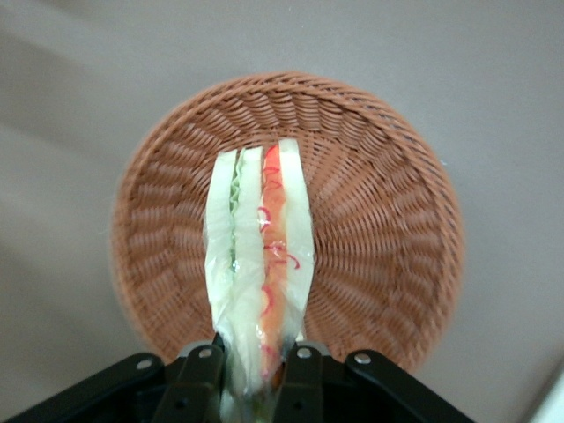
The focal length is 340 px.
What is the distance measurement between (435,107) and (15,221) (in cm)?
44.3

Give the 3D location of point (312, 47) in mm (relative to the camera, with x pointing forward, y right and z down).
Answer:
(309, 25, -153)

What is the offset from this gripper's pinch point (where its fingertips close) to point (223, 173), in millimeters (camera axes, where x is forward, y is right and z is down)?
(10, -19, -74)

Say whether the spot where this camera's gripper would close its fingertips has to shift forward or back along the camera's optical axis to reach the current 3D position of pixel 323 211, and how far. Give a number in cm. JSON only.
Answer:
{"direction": "forward", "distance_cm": 14.6}

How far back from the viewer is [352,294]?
321mm

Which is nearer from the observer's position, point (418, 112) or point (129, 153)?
point (418, 112)

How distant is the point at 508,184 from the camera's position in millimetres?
306

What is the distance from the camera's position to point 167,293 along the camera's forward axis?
1.093 ft

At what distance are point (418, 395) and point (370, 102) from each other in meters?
0.210

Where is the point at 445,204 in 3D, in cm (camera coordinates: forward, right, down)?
(25.8, 12.2, -0.9)

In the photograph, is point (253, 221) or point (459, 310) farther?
point (459, 310)

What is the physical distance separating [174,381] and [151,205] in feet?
0.776

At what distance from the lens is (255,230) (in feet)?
0.503

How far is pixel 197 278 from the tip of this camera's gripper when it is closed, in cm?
19.1

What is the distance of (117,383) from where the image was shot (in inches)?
3.94

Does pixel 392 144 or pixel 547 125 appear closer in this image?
pixel 392 144

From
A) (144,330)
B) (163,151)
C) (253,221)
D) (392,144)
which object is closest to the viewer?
(253,221)

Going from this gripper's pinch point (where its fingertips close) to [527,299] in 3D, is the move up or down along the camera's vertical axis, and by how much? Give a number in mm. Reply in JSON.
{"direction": "down", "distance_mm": 26}

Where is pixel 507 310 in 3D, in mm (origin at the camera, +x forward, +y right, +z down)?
(323, 212, 90)

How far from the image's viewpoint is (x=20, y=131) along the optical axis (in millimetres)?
352

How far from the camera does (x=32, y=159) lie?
355mm

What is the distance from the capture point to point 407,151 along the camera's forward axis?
253mm

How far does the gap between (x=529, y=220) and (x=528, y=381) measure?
157 millimetres

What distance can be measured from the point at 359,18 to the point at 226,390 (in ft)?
1.020

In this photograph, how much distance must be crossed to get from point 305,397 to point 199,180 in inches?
10.44

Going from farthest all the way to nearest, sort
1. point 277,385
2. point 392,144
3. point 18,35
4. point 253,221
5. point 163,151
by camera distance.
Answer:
point 18,35, point 163,151, point 392,144, point 253,221, point 277,385

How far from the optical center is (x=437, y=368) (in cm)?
33.8
